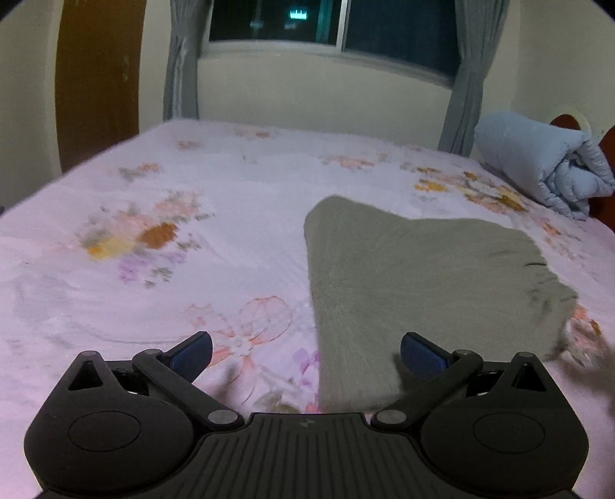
The range from the camera to the point at column 228, row 242 is 34.8cm.
Going straight from the point at column 414, row 88 to the point at column 529, row 103 covers 80.7cm.
A string stretched from the point at column 181, row 350 to the point at column 343, row 171 would measure 58.1cm.
In this image, the depth of the point at column 343, row 171 is roughly 61.7cm.
Of the point at column 529, row 103 and the point at column 181, row 350, the shallower in depth is the point at column 181, row 350.
Given the point at column 466, row 196 and the point at column 339, row 116, the farther one from the lens is the point at column 339, row 116.
